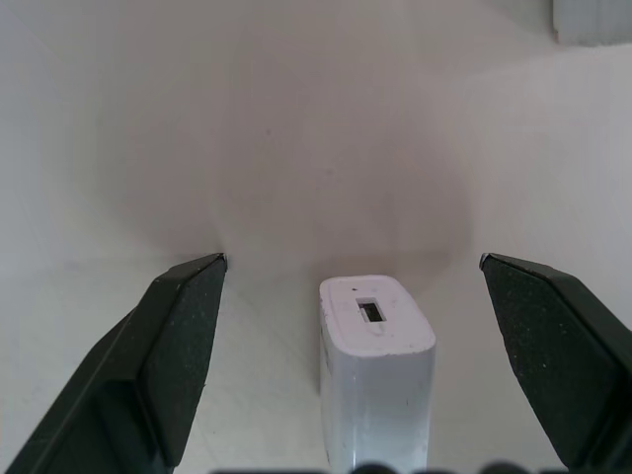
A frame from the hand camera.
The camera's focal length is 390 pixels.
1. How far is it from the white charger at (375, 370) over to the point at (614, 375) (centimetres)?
4 cm or so.
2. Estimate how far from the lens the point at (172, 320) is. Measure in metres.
It's 0.07 m away.
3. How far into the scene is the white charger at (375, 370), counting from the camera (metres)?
Close to 0.08 m.
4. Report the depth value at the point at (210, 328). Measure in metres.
Maybe 0.09 m.
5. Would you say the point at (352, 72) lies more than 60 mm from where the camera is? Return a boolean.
True
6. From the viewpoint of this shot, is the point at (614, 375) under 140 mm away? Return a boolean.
True
